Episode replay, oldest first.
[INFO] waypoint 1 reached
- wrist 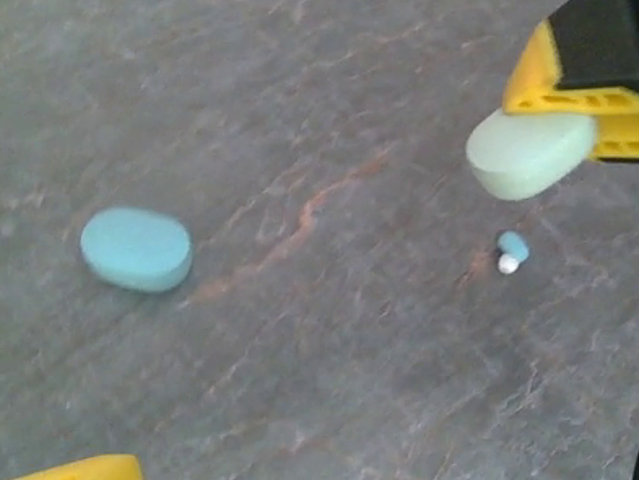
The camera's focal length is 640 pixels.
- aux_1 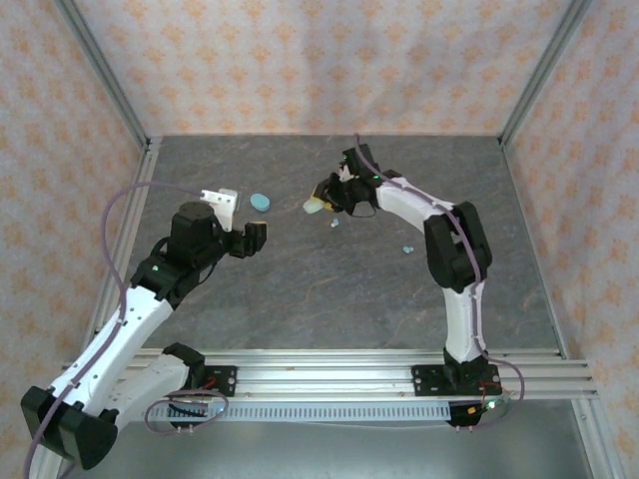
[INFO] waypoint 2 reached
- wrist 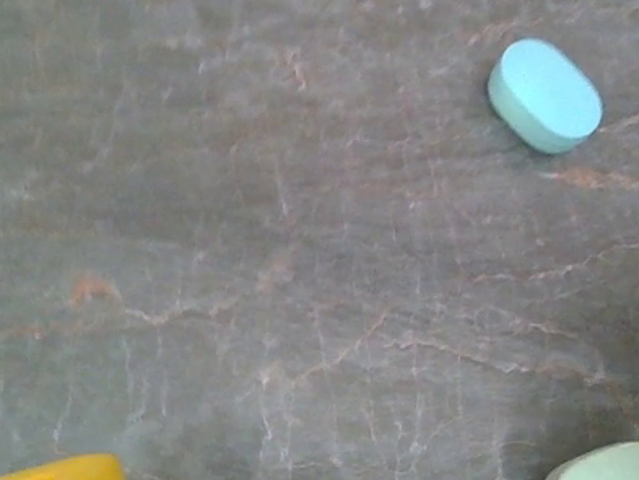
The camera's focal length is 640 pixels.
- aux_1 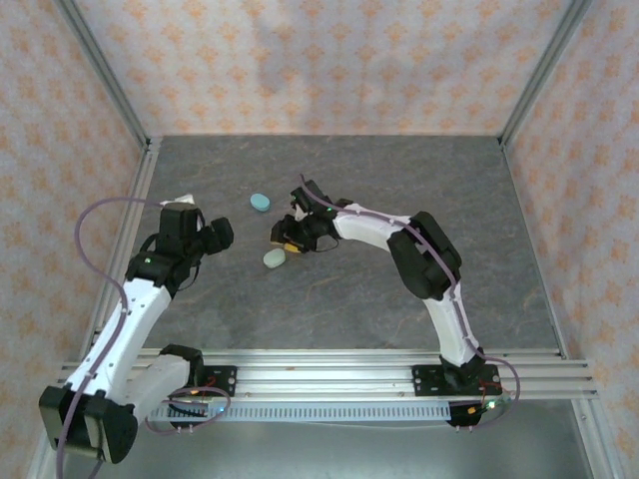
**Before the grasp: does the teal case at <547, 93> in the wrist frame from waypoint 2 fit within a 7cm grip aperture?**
yes

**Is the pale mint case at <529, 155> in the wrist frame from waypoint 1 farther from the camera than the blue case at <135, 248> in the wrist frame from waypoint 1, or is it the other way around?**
blue case

